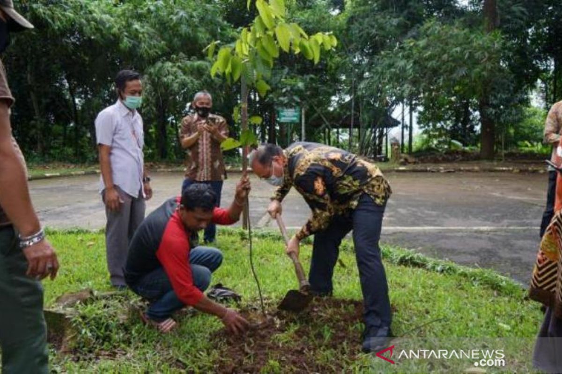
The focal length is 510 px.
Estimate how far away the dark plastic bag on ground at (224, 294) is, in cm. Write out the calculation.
Edge pixels: (211, 287), (240, 301)
Real size: about 25.5 cm
Size in pixels = sqrt((240 - 211)^2 + (301 - 287)^2) = 32 px
Depth = focal length * real size / size in pixels = 510 * 25.5 / 32 = 406.4 cm
